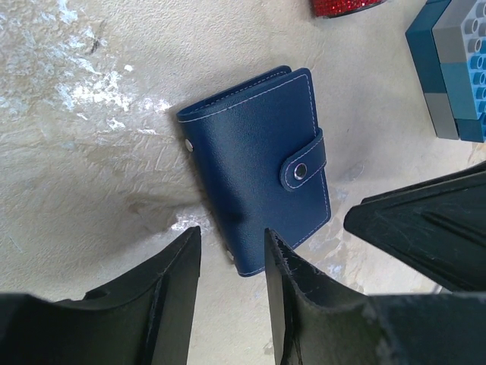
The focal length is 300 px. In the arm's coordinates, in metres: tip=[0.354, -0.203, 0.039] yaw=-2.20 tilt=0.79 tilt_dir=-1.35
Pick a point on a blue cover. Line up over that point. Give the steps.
Blue cover: pixel (250, 133)
Spot straight below the gripper: (216, 223)
Gap right in the picture ≈ 0.015 m
Gap up in the picture ≈ 0.049 m
Picture right, in the arm's axes = (cos(yaw), sin(yaw)) = (cos(-2.20), sin(-2.20)) = (-0.589, -0.808)
Picture up, in the arm's axes = (-sin(yaw), cos(yaw)) = (0.808, -0.589)
Move = gap right · picture right + gap up · picture up = 0.015 · (-0.589, -0.808) + 0.049 · (0.808, -0.589) = (0.031, -0.041) m
Goal = tip + move = (0.354, -0.203) + (0.031, -0.041) = (0.385, -0.244) m
Length of the move = √(0.031² + (-0.041)²) = 0.051 m
Already lined up (within 0.02 m)? 0.051 ≥ 0.02, so no
